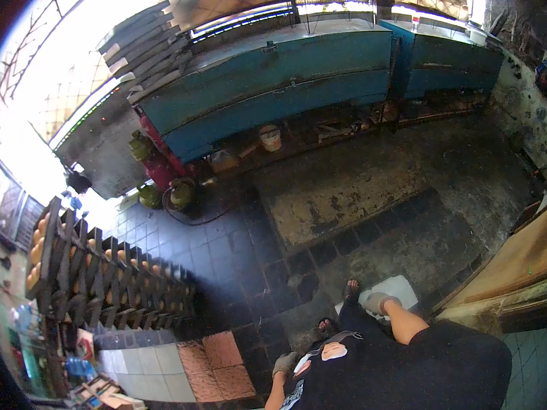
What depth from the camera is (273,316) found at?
1.435 m

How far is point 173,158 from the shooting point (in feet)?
6.149

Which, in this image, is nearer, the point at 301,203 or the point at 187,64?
the point at 187,64

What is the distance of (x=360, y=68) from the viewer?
1480 millimetres

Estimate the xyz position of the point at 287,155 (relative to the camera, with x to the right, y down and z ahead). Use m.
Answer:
(0.143, -0.505, 2.125)

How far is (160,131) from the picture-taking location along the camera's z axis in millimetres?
1514

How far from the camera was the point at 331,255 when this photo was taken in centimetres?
155.9

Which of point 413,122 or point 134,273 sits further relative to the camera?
point 413,122

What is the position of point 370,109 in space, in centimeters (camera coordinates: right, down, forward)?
(96.5, -98.9, 185.6)

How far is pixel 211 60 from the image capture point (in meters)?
1.146

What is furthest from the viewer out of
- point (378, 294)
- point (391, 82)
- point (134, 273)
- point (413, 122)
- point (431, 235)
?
point (413, 122)

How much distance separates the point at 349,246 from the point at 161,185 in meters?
1.942

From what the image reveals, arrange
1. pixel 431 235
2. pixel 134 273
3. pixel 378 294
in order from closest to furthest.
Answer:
1. pixel 378 294
2. pixel 134 273
3. pixel 431 235

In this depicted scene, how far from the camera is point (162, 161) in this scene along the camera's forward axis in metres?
1.884

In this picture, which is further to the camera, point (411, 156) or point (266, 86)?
point (411, 156)

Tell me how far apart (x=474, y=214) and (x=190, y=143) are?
8.949 feet

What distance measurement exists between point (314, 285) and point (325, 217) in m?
0.557

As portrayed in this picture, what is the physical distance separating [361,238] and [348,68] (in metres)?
1.449

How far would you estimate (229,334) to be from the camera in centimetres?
141.6

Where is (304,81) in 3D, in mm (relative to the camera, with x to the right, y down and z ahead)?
(222, -984, 1477)

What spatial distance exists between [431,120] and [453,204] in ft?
3.704

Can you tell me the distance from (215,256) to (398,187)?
175.2 cm

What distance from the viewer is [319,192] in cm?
184.9
